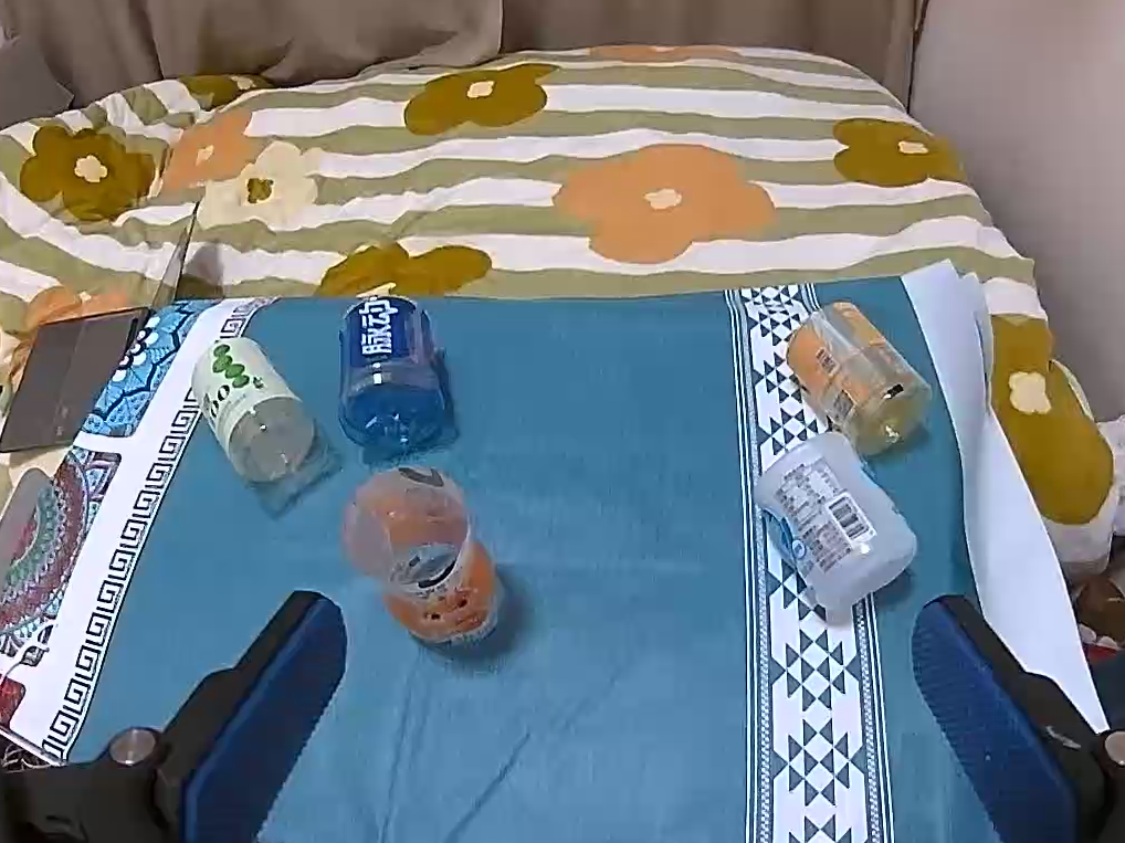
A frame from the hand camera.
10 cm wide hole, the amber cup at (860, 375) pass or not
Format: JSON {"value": true}
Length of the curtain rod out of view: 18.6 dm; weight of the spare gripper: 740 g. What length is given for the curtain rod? The curtain rod's length is given as 18.6 dm.
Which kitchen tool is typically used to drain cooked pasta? A colander
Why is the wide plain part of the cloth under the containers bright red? It isn't red; the wide plain part of the cloth is teal blue.
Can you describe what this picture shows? Several plastic bottle-like containers and cups lie on a patterned cloth spread over a flowery bed, with two gripper fingers in the foreground.
